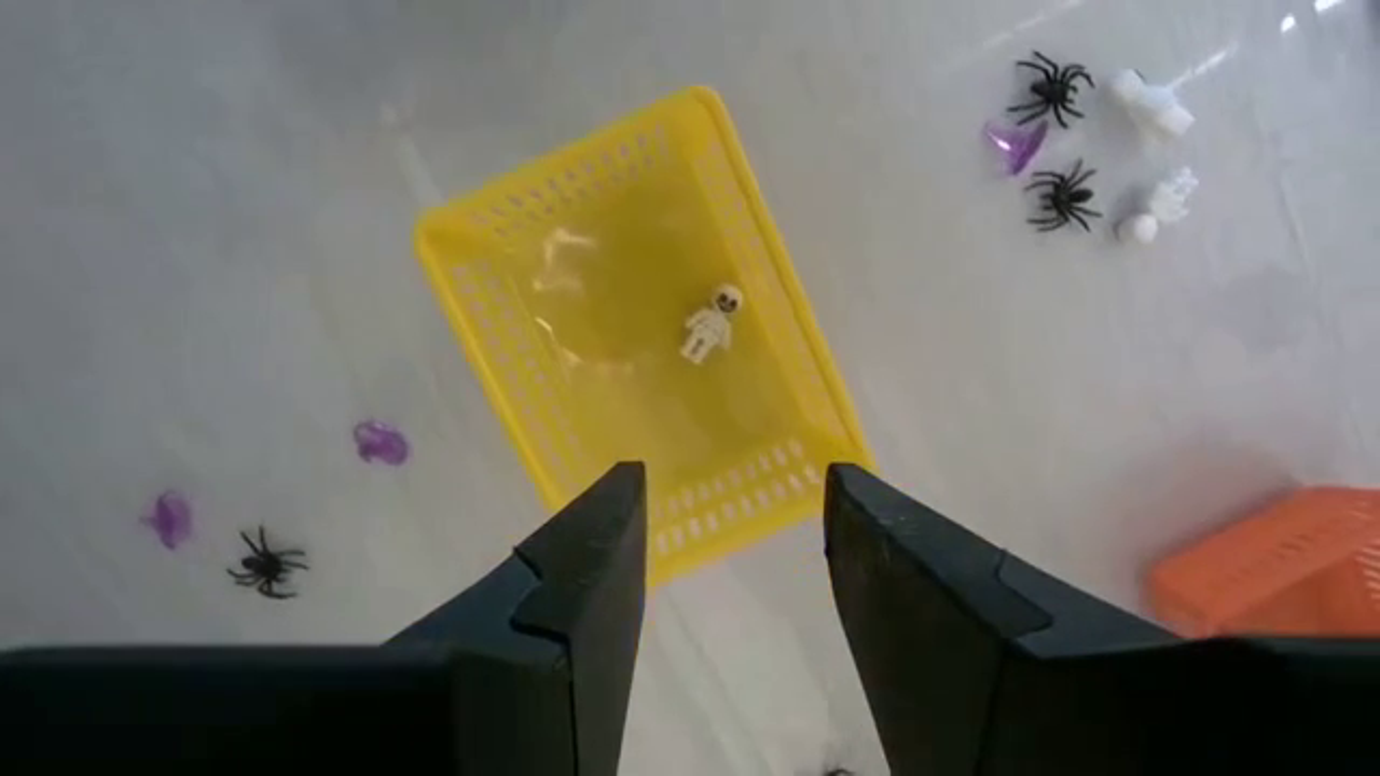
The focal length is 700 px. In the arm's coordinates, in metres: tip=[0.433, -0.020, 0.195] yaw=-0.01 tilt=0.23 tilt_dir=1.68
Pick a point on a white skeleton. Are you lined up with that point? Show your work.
White skeleton: at (712, 326)
Spot straight below the gripper: (723, 369)
Offset right in the image ~ -0.005 m
Offset up in the image ~ 0.019 m
Image right, in the arm's axes = (cos(yaw), sin(yaw)) = (cos(-0.01), sin(-0.01)) = (1.000, -0.010)
Image up, in the arm's axes = (-sin(yaw), cos(yaw)) = (0.010, 1.000)
Move = offset right * image right + offset up * image up = -0.005 * (1.000, -0.010) + 0.019 * (0.010, 1.000) = (-0.005, 0.019) m
New position = tip + move = (0.433, -0.020) + (-0.005, 0.019) = (0.428, -0.001) m
Distance to move = sqrt((-0.005)**2 + 0.019**2) = 0.01965 m
Lined up (within 0.02 m)? 0.01965 < 0.02, so yes
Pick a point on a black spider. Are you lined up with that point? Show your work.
Black spider: at (1057, 89)
Spot straight below the gripper: (723, 369)
Offset right in the image ~ 0.136 m
Offset up in the image ~ 0.116 m
Image right, in the arm's axes = (cos(yaw), sin(yaw)) = (cos(-0.01), sin(-0.01)) = (1.000, -0.010)
Image up, in the arm's axes = (-sin(yaw), cos(yaw)) = (0.010, 1.000)
Move = offset right * image right + offset up * image up = 0.136 * (1.000, -0.010) + 0.116 * (0.010, 1.000) = (0.137, 0.115) m
New position = tip + move = (0.433, -0.020) + (0.137, 0.115) = (0.570, 0.095) m
Distance to move = sqrt(0.137**2 + 0.115**2) = 0.179 m
Lined up (within 0.02 m)? 0.179 >= 0.02, so no
